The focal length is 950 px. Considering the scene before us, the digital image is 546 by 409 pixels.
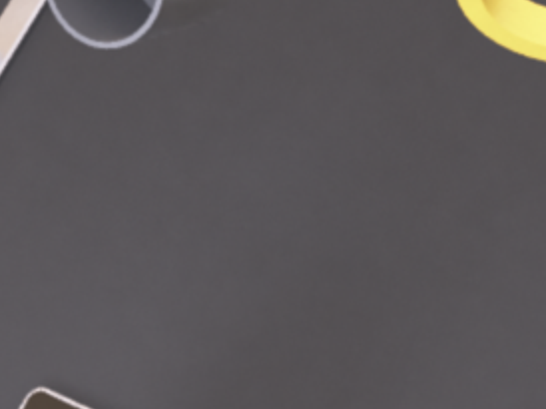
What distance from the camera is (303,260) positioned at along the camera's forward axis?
629 mm

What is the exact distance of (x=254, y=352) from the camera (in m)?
0.604

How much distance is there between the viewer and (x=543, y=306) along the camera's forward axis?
0.591 metres

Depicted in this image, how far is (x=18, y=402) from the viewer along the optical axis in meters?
0.611
